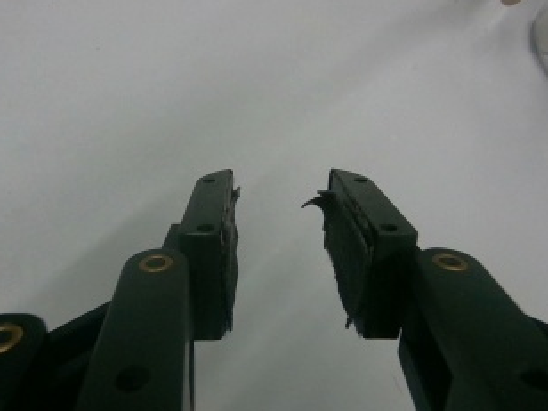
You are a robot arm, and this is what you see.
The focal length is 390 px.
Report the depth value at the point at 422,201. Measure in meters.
0.168 m.
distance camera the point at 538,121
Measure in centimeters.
19.5 cm.
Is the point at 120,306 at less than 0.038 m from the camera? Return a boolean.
False
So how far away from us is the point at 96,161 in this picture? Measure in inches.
5.7 in.
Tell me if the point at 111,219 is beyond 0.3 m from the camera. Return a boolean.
False
